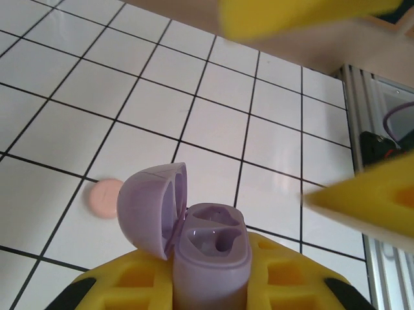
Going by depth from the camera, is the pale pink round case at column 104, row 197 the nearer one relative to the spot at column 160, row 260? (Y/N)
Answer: N
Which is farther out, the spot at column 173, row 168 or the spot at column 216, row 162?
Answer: The spot at column 216, row 162
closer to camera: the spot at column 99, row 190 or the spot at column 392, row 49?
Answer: The spot at column 99, row 190
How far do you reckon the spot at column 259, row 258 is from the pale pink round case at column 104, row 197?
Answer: 26.4 cm
